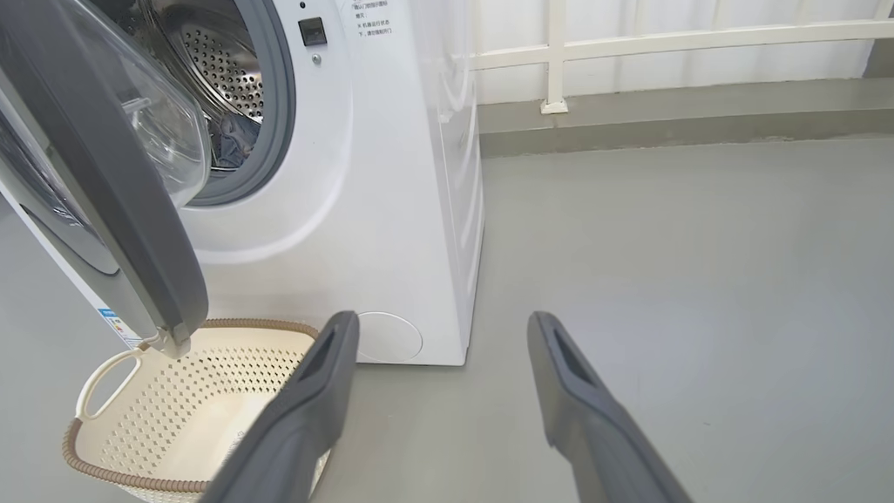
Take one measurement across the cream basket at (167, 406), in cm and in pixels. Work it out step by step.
True span ≈ 21.5 cm
Opposite edges: (110, 482), (233, 319)
Span in the image = sqrt((233 - 110)^2 + (482 - 319)^2) = 204 px
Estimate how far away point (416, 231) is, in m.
0.444
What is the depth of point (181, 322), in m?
0.262
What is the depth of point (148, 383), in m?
0.546
